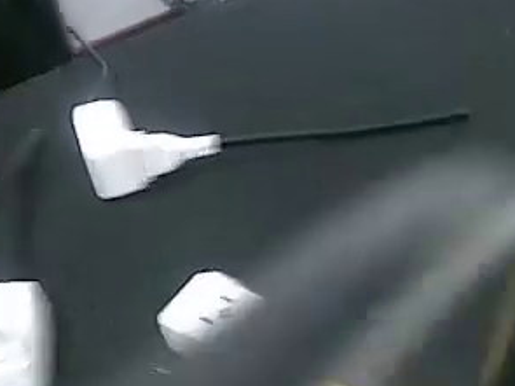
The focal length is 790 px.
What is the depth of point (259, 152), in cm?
39.3
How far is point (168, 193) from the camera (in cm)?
38.2
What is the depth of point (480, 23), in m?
0.447
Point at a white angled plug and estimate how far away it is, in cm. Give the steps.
Pixel: (201, 308)
Endpoints: (165, 334), (235, 282)
Size in pixels = sqrt((235 - 165)^2 + (334 - 282)^2) = 87 px
Real size ≈ 3.5 cm
Distance from the camera = focal length * real size / size in pixels = 790 * 3.5 / 87 = 31.8 cm
